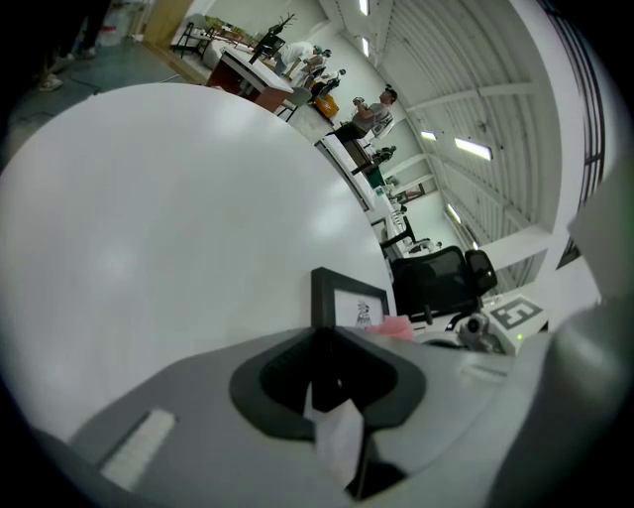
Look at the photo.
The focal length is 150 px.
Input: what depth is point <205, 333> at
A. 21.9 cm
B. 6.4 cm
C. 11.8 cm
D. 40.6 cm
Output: B. 6.4 cm
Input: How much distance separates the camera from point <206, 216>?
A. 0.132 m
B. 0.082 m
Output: B. 0.082 m
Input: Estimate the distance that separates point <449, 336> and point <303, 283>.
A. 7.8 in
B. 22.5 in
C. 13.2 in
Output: A. 7.8 in
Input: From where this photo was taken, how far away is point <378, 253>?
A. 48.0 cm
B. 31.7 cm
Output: B. 31.7 cm
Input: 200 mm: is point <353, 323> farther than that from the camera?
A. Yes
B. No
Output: B. No
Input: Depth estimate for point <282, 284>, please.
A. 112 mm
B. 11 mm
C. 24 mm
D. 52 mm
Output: A. 112 mm
